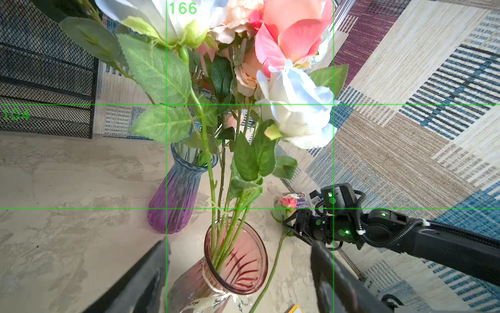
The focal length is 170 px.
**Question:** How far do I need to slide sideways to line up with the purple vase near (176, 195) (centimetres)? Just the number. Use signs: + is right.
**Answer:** -13.6

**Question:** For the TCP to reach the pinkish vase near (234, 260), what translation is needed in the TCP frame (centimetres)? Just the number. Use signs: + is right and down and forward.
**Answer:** [-0.6, +19.3, +12.1]

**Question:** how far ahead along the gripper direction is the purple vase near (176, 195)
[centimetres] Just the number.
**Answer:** 24.2

